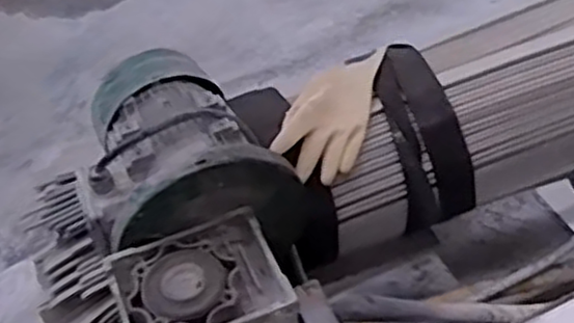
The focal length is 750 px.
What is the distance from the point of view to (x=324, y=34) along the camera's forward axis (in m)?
1.916

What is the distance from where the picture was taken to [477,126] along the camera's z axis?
926 mm

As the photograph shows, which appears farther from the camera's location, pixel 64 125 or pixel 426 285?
pixel 64 125

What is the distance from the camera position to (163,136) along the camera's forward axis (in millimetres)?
732

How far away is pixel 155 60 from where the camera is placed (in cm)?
80.5

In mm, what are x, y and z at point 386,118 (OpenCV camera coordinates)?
(124, -53, 927)

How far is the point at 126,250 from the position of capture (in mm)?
671

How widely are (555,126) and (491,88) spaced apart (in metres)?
0.092

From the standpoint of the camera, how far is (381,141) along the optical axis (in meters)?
0.911

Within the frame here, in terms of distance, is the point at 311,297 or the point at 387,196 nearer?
the point at 311,297

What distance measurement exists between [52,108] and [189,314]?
1233 millimetres

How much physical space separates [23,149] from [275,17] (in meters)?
0.708

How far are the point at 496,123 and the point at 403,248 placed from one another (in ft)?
0.722

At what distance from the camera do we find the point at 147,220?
673 millimetres

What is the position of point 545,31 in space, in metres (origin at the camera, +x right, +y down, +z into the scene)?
(0.340, -0.171, 0.969)

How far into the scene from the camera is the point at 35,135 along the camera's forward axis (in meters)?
1.714

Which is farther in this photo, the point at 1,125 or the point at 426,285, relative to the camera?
the point at 1,125

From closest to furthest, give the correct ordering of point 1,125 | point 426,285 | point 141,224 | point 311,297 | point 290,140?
point 141,224
point 311,297
point 290,140
point 426,285
point 1,125

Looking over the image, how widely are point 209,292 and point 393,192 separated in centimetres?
34.4

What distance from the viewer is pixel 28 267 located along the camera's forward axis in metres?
1.504

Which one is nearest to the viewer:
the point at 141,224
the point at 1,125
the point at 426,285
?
the point at 141,224

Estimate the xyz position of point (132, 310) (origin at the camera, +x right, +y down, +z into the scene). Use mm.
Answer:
(-127, 122, 638)

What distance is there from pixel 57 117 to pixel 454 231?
0.989 metres
